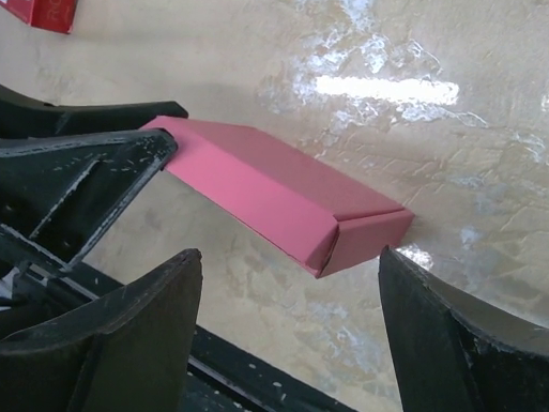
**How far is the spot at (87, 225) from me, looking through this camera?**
Its depth is about 8 inches.

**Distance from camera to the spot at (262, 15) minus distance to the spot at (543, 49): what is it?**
The gap is 4 inches.

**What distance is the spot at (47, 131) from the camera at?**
About 10 inches.

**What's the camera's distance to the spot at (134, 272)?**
15 inches from the camera.

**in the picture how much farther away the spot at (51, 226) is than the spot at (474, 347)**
The spot at (51, 226) is farther by 5 inches.

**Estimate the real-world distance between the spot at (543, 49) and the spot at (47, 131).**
roughly 10 inches

